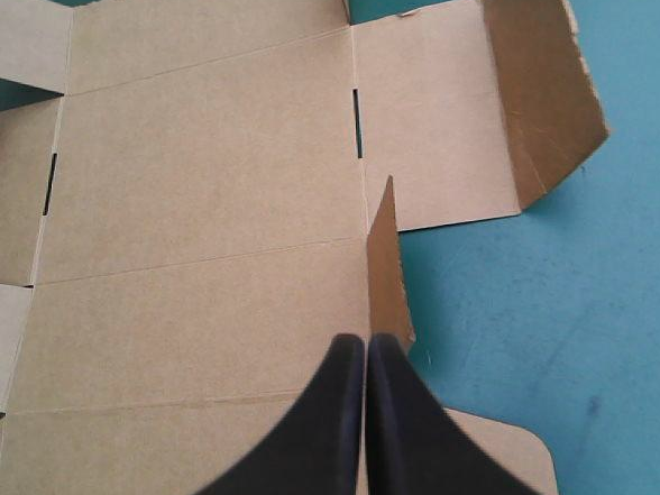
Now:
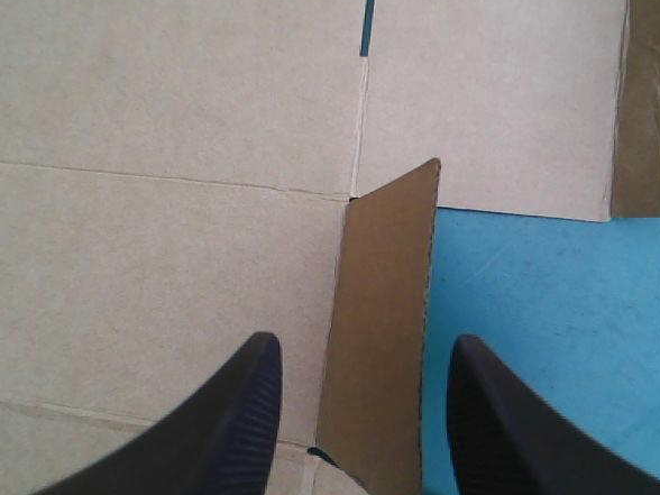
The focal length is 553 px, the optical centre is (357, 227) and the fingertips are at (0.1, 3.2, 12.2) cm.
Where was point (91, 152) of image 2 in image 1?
[215, 248]
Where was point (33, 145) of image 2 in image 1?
[181, 252]
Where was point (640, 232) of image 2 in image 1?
[541, 215]
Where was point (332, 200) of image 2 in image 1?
[357, 240]
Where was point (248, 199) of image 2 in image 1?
[308, 251]
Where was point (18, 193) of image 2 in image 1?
[175, 281]
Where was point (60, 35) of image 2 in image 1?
[189, 189]
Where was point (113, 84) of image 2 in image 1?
[223, 208]
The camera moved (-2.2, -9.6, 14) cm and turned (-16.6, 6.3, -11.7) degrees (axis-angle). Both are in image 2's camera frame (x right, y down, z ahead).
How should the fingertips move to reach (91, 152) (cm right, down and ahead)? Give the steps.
Match in image 1: (215, 248)
Lens distortion: small
With the camera's turn undone = (215, 248) rotated by (16.6, -6.3, 11.7) degrees = (157, 45)
Disparity in y = 45 - 152 = -107 px
Pixels from centre = 45 - 227 = -182 px
Depth = (focal length · move down - pixels from centre · move ahead) / disparity = (553 · (-9.6) - (-182) · 14) / (-107) = (-5308.8 - (-2548)) / (-107) = -2760.8 / (-107) = 25.8 cm
Right of the camera = (x - centre x) · depth / focal length = (91 - 357) · 25.8 / 553 = -12.4 cm
Down from the camera = (y - centre y) · depth / focal length = (152 - 227) · 25.8 / 553 = -3.5 cm
From the fingertips = (right, down, depth) - fingertips = (-12.4, -3.5, 25.8) - (0.1, 3.2, 12.2) = (-12.5, -6.7, 13.6) cm
Between the fingers? no
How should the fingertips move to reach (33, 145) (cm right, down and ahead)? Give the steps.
Match in image 1: (181, 252)
Lens distortion: small
With the camera's turn undone = (181, 252) rotated by (16.6, -6.3, 11.7) degrees = (118, 41)
Disparity in y = 41 - 145 = -104 px
Pixels from centre = 41 - 227 = -186 px
Depth = (focal length · move down - pixels from centre · move ahead) / disparity = (553 · (-9.6) - (-186) · 14) / (-104) = (-5308.8 - (-2604)) / (-104) = -2704.8 / (-104) = 26.0 cm
Right of the camera ≈ -15.0 cm
Down from the camera ≈ -3.8 cm
From the fingertips = (right, down, depth) - fingertips = (-15.0, -3.8, 26.0) - (0.1, 3.2, 12.2) = (-15.1, -7.0, 13.8) cm
Between the fingers? no
